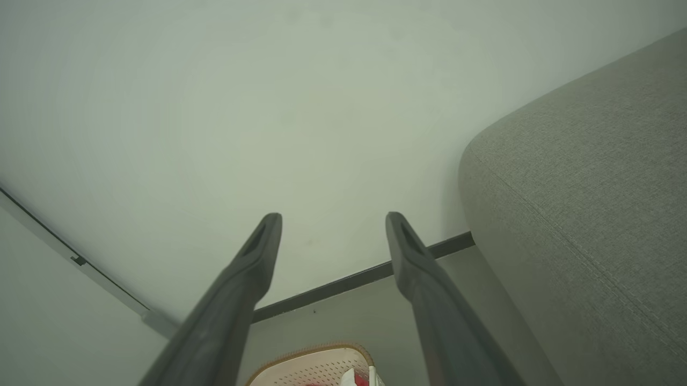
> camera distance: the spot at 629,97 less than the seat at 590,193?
no
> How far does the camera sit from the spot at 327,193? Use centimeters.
61.3 centimeters
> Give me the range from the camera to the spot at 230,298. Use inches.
2.8 inches
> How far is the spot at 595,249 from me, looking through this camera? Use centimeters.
21.7 centimeters
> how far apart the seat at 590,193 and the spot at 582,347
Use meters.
0.141 meters
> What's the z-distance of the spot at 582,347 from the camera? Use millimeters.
227 millimeters
